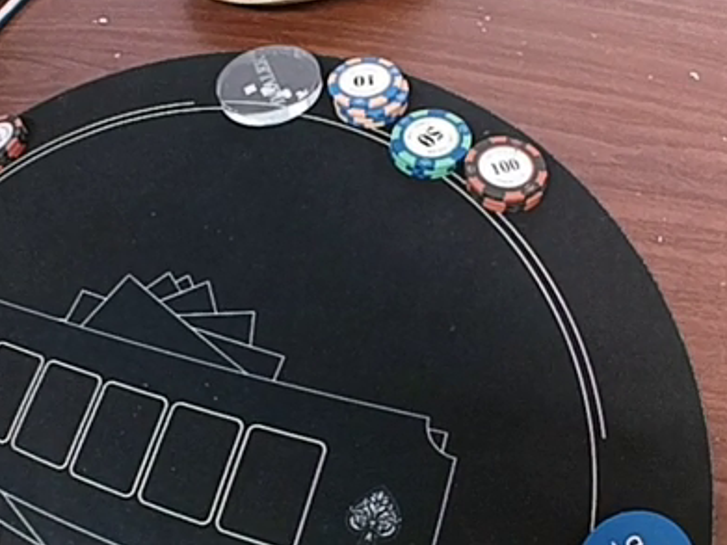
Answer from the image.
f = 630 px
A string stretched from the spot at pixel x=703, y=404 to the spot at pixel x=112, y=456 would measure 25.0 cm.
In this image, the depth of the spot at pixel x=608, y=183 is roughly 30.1 cm.
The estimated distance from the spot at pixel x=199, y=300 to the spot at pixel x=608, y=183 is 20.7 cm.
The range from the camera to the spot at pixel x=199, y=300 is 28.1 cm.
